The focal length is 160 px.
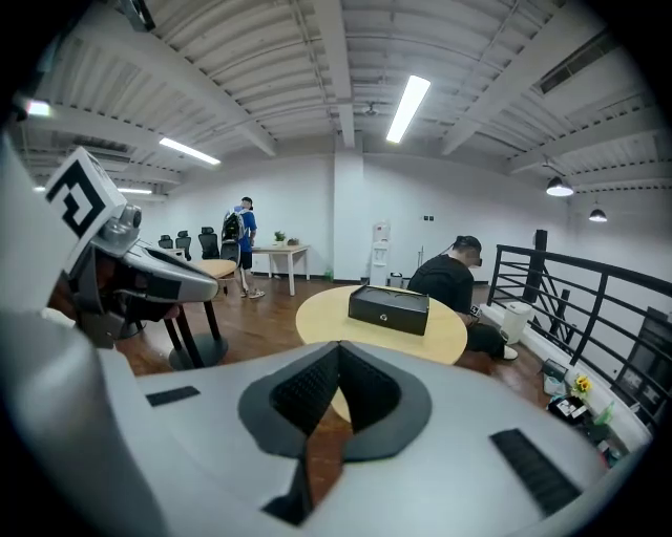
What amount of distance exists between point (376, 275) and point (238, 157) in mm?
4090

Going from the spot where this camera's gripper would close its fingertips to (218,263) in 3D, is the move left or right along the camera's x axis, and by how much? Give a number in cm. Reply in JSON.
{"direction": "left", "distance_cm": 105.4}

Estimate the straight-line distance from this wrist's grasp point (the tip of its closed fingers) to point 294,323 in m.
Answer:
1.778

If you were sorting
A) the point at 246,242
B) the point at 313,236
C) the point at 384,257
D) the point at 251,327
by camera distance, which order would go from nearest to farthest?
the point at 251,327 < the point at 246,242 < the point at 384,257 < the point at 313,236

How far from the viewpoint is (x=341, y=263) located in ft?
9.981

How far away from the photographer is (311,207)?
120.93 inches

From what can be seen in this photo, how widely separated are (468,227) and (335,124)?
3.240 m

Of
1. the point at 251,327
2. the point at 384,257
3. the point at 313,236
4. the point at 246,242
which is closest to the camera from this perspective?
the point at 251,327

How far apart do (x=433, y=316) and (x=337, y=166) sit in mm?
2996

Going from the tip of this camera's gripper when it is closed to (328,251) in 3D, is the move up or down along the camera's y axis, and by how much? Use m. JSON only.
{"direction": "up", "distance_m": 0.337}

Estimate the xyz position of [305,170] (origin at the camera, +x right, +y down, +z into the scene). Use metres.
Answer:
(-0.626, -1.933, 2.924)

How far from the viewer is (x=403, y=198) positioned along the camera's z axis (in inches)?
109.55

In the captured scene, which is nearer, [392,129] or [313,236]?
[392,129]

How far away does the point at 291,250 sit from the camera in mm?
2370

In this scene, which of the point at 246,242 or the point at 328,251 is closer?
the point at 246,242

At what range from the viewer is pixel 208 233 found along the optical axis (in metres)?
3.329

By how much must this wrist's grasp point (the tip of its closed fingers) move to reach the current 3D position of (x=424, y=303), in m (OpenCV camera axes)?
(0.277, 0.064, 0.331)

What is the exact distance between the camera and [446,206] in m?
2.663

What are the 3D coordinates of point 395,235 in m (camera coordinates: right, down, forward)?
(1.150, -0.573, 2.926)

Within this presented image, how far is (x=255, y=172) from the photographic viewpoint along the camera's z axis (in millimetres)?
3035

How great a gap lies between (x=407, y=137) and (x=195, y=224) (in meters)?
5.593

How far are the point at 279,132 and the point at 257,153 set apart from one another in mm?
827

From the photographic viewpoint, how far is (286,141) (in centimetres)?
281.3

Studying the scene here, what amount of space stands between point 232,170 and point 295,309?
3.613 m

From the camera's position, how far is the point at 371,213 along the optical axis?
2.922 metres

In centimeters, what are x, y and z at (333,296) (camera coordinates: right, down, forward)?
(-1.1, 13.9, 69.6)

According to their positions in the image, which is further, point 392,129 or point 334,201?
point 334,201
